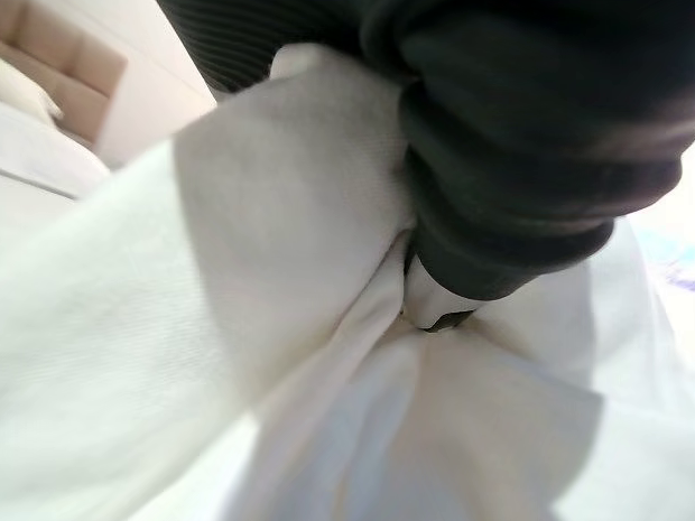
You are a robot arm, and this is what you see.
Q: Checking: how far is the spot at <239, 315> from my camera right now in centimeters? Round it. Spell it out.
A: Six centimetres
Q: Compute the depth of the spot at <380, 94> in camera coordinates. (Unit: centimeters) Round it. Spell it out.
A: Seven centimetres
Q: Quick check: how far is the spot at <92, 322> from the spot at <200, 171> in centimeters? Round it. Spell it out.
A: Three centimetres
